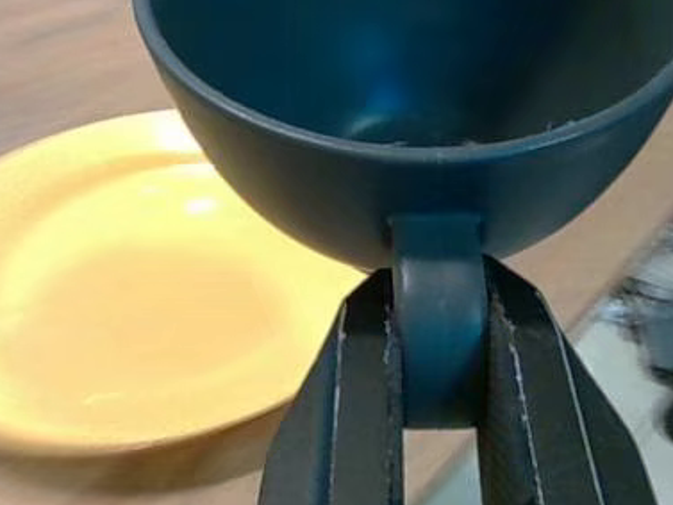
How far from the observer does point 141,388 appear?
0.253 meters

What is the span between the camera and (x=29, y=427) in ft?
0.767

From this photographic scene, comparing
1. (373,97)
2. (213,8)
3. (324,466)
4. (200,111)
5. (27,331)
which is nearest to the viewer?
(324,466)

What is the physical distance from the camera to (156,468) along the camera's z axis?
241mm

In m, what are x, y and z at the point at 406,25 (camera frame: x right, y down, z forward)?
(0.016, -0.052, 0.163)

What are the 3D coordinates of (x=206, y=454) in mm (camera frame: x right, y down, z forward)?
(-42, 65, 245)

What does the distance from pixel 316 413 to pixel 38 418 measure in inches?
7.31

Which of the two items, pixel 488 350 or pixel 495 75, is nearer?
pixel 488 350

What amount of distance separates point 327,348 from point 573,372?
0.091 ft

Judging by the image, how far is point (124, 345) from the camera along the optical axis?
0.270 metres

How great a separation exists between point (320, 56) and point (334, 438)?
108 millimetres

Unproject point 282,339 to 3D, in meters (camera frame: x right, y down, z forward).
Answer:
(-0.019, 0.031, 0.271)

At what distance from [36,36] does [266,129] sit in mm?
483

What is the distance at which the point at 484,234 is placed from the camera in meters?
0.100

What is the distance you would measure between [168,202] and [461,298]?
0.265 metres

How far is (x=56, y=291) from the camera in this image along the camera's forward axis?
0.291 metres

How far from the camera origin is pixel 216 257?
308 mm

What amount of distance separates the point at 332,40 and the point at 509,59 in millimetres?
40

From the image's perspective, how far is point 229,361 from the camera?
265 millimetres

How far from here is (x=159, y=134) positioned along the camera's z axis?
0.367 m

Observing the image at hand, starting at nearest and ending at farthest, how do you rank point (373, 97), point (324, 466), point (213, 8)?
point (324, 466), point (213, 8), point (373, 97)

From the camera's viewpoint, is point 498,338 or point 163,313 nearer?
point 498,338

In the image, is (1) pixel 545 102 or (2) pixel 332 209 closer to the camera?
(2) pixel 332 209
